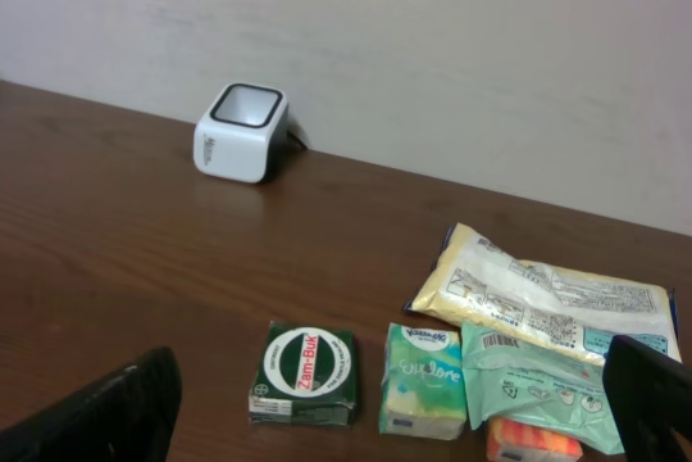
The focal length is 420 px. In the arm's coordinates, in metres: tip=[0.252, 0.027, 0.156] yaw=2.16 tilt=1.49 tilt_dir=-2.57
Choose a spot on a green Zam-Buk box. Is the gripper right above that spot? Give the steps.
Green Zam-Buk box: pixel (304, 389)
Where the gripper would land: below the picture
Gap right in the picture ≈ -0.028 m
Gap up in the picture ≈ 0.103 m
Picture right, in the arm's axes = (cos(yaw), sin(yaw)) = (cos(2.16), sin(2.16)) = (-0.556, 0.831)
Picture up, in the arm's axes = (-sin(yaw), cos(yaw)) = (-0.831, -0.556)
Move = gap right × picture right + gap up × picture up = -0.028 × (-0.556, 0.831) + 0.103 × (-0.831, -0.556) = (-0.070, -0.081) m
New position = tip + move = (0.252, 0.027) + (-0.070, -0.081) = (0.182, -0.054) m
Length of the move = √((-0.070)² + (-0.081)²) = 0.107 m
Lined up (within 0.02 m)? 0.107 ≥ 0.02, so no
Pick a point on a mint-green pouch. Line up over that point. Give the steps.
Mint-green pouch: pixel (529, 384)
Where the gripper would land: below the picture
Gap right in the picture ≈ 0.103 m
Gap up in the picture ≈ 0.103 m
Picture right, in the arm's axes = (cos(yaw), sin(yaw)) = (cos(2.16), sin(2.16)) = (-0.556, 0.831)
Picture up, in the arm's axes = (-sin(yaw), cos(yaw)) = (-0.831, -0.556)
Move = gap right × picture right + gap up × picture up = 0.103 × (-0.556, 0.831) + 0.103 × (-0.831, -0.556) = (-0.143, 0.028) m
New position = tip + move = (0.252, 0.027) + (-0.143, 0.028) = (0.109, 0.055) m
Length of the move = √((-0.143)² + 0.028²) = 0.146 m
Lined up before the move (within 0.02 m)? 0.146 ≥ 0.02, so no
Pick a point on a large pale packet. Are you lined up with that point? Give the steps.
Large pale packet: pixel (558, 307)
Where the gripper would land: below the picture
Gap right in the picture ≈ 0.164 m
Gap up in the picture ≈ 0.203 m
Picture right, in the arm's axes = (cos(yaw), sin(yaw)) = (cos(2.16), sin(2.16)) = (-0.556, 0.831)
Picture up, in the arm's axes = (-sin(yaw), cos(yaw)) = (-0.831, -0.556)
Move = gap right × picture right + gap up × picture up = 0.164 × (-0.556, 0.831) + 0.203 × (-0.831, -0.556) = (-0.260, 0.023) m
New position = tip + move = (0.252, 0.027) + (-0.260, 0.023) = (-0.008, 0.050) m
Length of the move = √((-0.260)² + 0.023²) = 0.261 m
Lined up (within 0.02 m)? 0.261 ≥ 0.02, so no
